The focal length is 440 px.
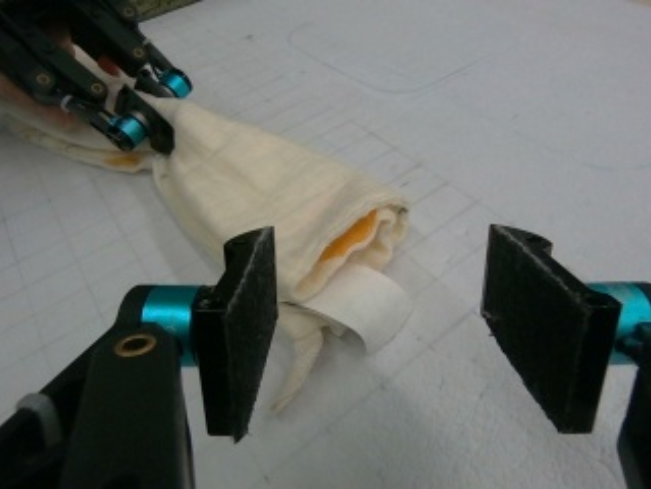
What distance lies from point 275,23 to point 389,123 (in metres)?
0.184

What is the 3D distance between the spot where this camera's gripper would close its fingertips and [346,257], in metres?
0.059

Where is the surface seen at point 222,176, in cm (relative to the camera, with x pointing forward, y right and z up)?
(20.8, -4.8, 3.2)

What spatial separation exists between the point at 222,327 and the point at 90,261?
0.167 meters

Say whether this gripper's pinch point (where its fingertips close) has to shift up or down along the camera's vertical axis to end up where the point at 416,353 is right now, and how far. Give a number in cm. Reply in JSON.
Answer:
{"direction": "down", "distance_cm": 3.3}

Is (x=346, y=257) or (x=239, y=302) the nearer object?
(x=239, y=302)

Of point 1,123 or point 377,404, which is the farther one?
point 1,123

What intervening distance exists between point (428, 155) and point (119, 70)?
17.8cm

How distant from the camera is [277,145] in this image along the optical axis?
210mm

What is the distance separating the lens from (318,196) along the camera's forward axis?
0.186 m

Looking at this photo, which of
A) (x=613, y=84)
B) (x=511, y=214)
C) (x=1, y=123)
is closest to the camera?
(x=511, y=214)

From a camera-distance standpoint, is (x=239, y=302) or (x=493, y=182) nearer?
(x=239, y=302)

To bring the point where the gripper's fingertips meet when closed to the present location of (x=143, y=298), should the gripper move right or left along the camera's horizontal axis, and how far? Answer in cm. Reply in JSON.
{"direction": "left", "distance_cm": 4.4}

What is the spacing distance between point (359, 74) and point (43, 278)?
0.225 metres

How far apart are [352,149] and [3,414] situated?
195mm

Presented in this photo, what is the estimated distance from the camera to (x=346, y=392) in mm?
154

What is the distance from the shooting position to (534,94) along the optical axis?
265 millimetres

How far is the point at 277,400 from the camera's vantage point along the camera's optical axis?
0.507ft

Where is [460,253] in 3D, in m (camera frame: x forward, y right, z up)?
(0.190, 0.058, -0.004)

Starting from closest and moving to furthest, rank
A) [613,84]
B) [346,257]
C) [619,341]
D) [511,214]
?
[619,341] < [346,257] < [511,214] < [613,84]

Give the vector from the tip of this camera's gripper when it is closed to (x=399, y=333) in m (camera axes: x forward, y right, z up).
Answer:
(0.055, 0.017, -0.027)

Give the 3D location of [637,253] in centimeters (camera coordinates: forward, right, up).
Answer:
(18.0, 13.0, -0.4)

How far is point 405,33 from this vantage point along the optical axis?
340 mm

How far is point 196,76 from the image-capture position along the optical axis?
326mm

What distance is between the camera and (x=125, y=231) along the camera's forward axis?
22.2cm

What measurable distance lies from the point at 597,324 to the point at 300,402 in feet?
0.353

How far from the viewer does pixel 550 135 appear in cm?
23.8
